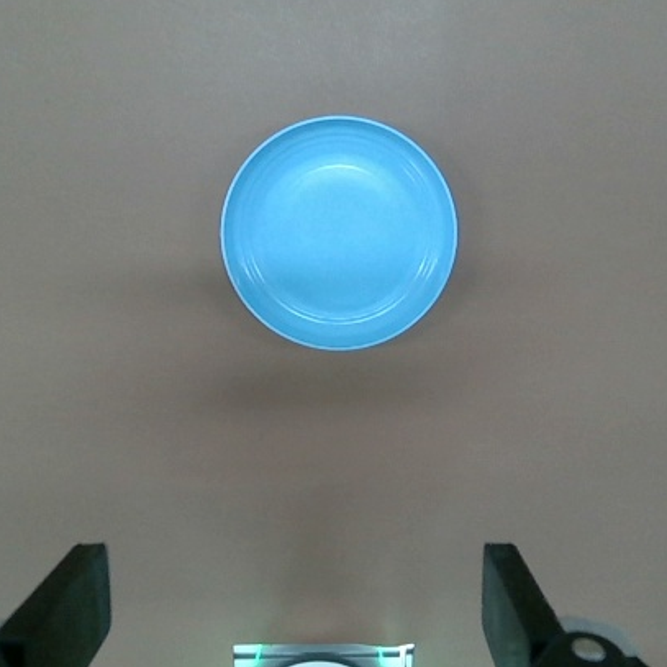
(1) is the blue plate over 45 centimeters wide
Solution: No.
